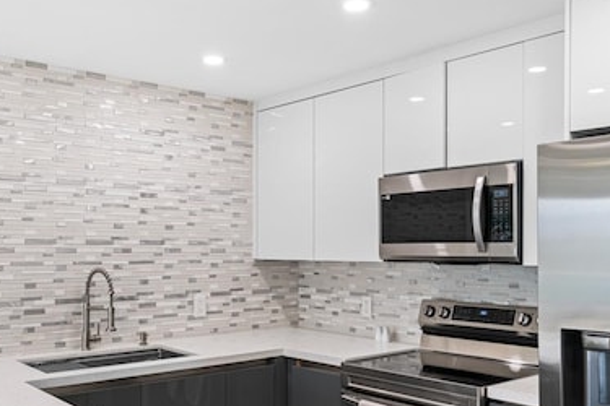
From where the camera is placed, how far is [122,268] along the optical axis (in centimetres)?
322

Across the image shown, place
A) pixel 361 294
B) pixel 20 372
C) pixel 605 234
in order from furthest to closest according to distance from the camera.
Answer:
1. pixel 361 294
2. pixel 20 372
3. pixel 605 234

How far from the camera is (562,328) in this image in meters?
1.90

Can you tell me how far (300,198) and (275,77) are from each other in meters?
0.66

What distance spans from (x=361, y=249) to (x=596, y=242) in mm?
1442

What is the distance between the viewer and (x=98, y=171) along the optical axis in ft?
10.4

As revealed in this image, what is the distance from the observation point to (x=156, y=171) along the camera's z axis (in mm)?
3389

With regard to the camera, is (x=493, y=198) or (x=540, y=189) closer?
(x=540, y=189)

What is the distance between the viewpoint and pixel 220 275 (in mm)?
3625

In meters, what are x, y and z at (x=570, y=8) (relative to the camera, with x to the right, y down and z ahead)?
(0.87, -0.63, 2.19)

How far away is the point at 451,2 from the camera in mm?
2386

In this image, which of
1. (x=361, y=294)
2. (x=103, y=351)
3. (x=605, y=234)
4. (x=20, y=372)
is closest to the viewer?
(x=605, y=234)

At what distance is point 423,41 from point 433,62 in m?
0.14

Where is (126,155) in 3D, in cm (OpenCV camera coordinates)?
(-91, -24, 327)

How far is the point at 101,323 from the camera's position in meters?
3.11

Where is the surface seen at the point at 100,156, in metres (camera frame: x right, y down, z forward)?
(-1.01, -0.23, 3.18)

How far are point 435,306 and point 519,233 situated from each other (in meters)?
0.73

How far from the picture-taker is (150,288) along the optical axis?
10.9 feet

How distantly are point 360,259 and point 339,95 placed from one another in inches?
33.6

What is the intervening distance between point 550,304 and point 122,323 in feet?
6.93

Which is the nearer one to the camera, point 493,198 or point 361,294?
point 493,198

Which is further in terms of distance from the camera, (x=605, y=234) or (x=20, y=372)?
(x=20, y=372)

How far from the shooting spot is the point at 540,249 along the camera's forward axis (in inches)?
78.0
